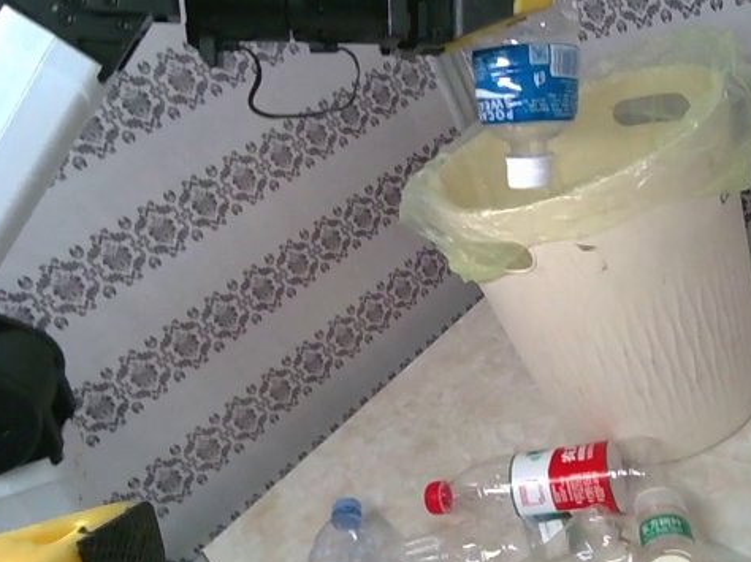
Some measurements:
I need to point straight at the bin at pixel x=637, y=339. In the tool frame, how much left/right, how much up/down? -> 5.5 inches right, 6.8 inches down
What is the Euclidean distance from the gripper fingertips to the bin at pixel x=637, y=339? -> 16.7 inches
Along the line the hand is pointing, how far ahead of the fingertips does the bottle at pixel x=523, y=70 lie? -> 12.9 inches
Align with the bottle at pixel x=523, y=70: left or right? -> Right
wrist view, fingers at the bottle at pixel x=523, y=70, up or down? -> Up
